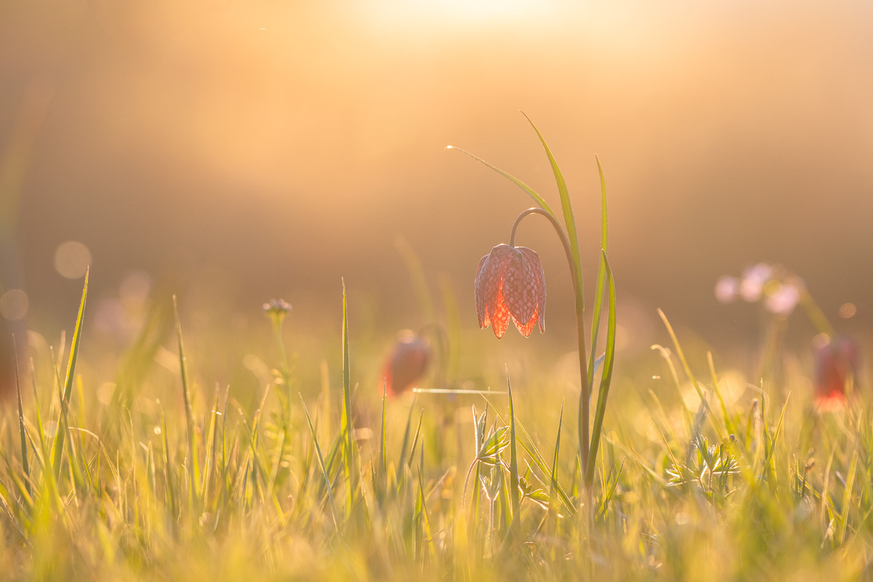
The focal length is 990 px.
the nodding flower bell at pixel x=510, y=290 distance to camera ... 42.6 cm
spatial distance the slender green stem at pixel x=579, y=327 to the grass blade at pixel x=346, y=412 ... 10.3 cm
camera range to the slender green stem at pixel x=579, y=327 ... 41.4 cm
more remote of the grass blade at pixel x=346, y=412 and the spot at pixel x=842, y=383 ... The spot at pixel x=842, y=383
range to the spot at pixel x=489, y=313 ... 43.5 cm
